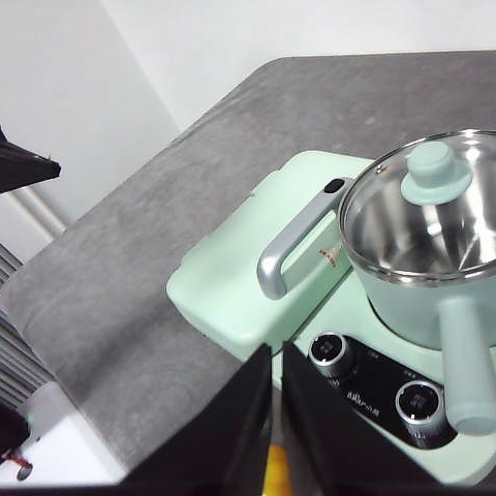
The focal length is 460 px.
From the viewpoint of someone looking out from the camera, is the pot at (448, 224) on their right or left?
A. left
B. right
B. right
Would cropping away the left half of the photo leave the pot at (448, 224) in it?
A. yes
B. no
A. yes
